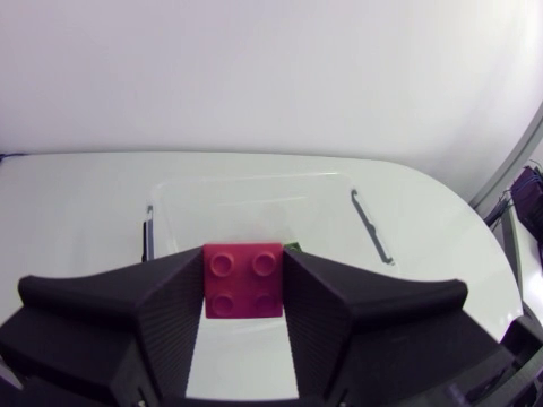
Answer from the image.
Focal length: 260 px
- Measure pixel 234,315 to pixel 312,132, straight line. In inches, please. Round it. Tell me briefly.
- I get 22 in.
- Depth of pixel 312,132 from the viewer, in inches? Round it. Tell me briefly.
- Somewhere near 24 in.
- How far from the camera would you say pixel 412,256 is, in inches? Round it. Tell me briefly.
- It's 21 in away.
- Figure out the depth difference between pixel 204,95 and the closer pixel 234,315
In inches, please. Round it. Tell me briefly.
- 14 in more distance.
